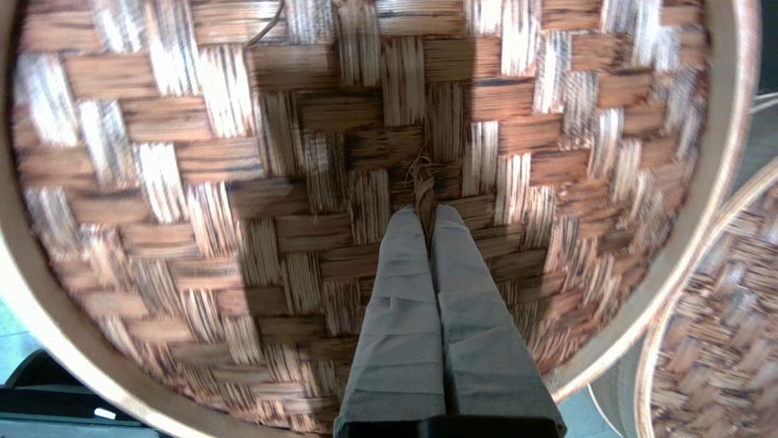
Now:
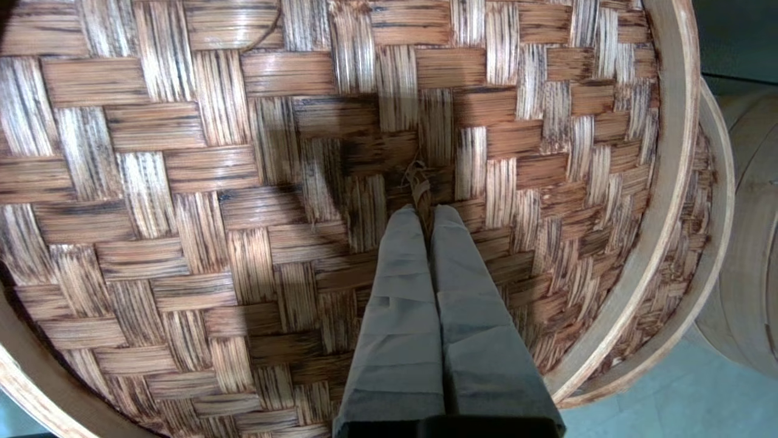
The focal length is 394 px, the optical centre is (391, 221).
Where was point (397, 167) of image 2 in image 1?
moved
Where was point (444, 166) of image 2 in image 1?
moved
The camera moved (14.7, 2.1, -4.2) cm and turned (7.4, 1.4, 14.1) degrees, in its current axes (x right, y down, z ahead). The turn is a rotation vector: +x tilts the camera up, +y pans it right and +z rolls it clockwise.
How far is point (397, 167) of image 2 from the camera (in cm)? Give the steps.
Match in image 1: it moved, so can't triangulate
Depth ≈ 14.8 cm
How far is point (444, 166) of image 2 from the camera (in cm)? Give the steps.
Match in image 1: it moved, so can't triangulate
Depth ≈ 15.3 cm
